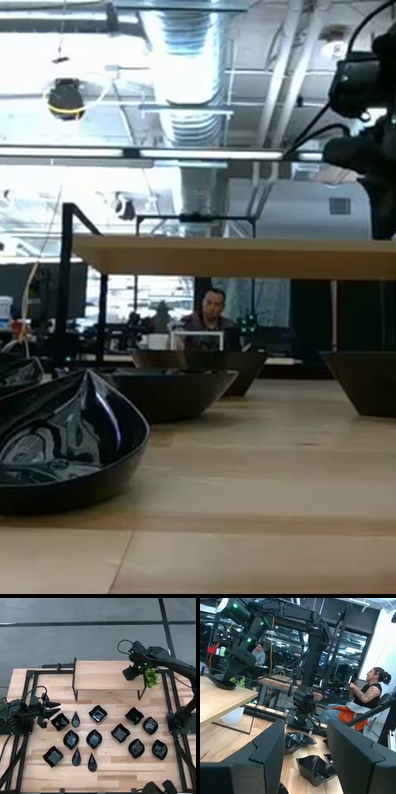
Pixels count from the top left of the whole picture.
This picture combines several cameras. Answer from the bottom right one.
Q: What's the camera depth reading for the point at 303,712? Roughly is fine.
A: 76 cm
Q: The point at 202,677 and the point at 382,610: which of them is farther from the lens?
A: The point at 382,610
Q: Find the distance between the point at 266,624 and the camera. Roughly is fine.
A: 52 cm
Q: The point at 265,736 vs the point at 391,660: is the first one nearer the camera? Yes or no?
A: Yes
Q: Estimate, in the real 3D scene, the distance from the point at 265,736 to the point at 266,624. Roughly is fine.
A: 51 cm
